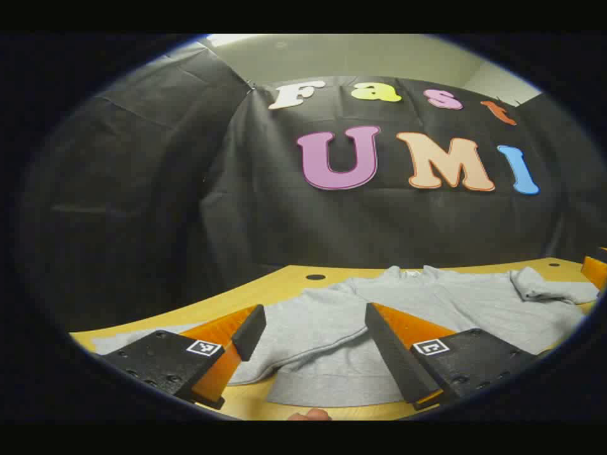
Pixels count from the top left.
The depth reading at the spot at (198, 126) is 65.0 cm.
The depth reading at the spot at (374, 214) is 68.9 cm.
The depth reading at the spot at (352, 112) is 72.2 cm.
